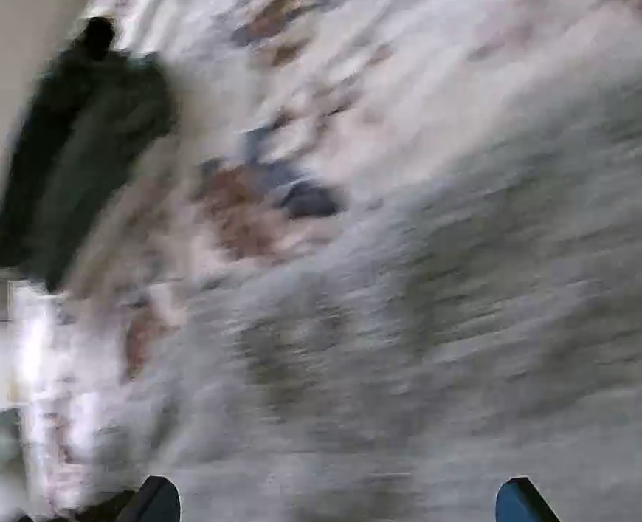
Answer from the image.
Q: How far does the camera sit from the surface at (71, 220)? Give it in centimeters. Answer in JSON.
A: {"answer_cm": 53.8}
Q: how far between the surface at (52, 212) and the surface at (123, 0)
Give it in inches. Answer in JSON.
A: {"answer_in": 20.8}
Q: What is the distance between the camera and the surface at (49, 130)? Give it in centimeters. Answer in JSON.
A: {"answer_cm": 48.3}
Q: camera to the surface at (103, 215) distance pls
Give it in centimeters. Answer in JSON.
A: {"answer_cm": 55.1}
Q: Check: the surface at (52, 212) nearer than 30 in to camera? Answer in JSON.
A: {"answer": true}
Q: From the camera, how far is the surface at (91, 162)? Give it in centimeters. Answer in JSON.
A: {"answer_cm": 51.4}
